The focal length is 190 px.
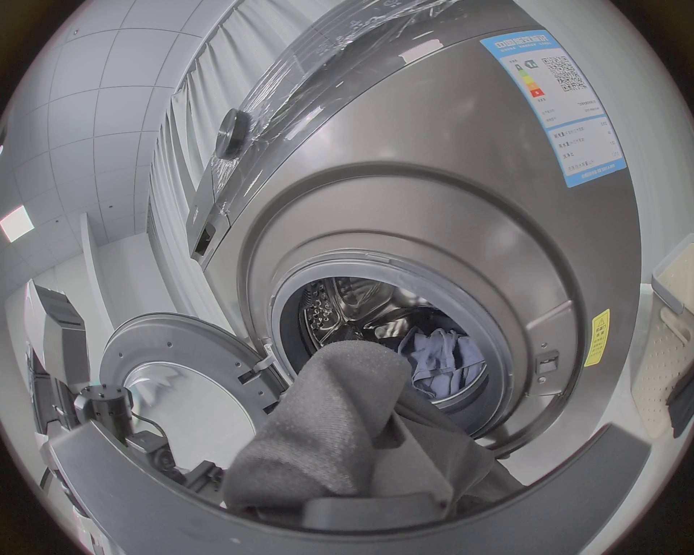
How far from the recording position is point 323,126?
0.12 meters

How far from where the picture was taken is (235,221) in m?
0.21

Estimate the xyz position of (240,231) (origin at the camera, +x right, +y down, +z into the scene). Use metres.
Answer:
(-0.134, -0.056, 0.212)

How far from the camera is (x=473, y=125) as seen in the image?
0.257 feet

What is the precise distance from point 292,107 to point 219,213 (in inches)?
6.68

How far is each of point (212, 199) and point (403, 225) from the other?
245mm

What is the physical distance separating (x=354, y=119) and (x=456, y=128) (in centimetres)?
6.8

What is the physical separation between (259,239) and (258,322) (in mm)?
155

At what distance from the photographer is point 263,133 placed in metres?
0.14

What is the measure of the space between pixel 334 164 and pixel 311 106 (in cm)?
5.5

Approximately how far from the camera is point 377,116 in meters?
0.10

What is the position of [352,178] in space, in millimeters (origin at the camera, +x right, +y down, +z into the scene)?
(4, -74, 132)

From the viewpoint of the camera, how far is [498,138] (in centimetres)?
7.5

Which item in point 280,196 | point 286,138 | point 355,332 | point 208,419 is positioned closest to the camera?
point 286,138

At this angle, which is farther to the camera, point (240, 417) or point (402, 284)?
point (240, 417)

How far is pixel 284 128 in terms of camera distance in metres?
0.13

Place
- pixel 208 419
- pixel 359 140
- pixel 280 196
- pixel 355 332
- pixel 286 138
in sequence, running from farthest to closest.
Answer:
pixel 355 332, pixel 208 419, pixel 280 196, pixel 286 138, pixel 359 140

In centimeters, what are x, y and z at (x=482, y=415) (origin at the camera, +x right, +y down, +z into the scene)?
(14.7, 15.2, 14.8)

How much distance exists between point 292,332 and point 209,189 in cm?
25.4

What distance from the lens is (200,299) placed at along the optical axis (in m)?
1.50

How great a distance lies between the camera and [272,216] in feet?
0.61

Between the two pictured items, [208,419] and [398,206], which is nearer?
[398,206]

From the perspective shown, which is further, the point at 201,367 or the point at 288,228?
the point at 201,367
